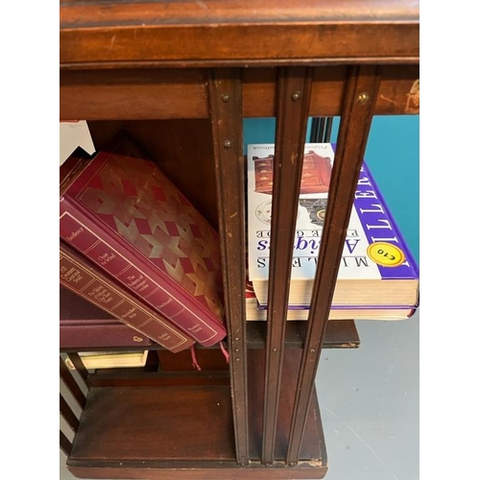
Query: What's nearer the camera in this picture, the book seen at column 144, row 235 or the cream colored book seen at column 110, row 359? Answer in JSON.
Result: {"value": "book"}
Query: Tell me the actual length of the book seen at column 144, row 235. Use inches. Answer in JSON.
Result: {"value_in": 8.9}
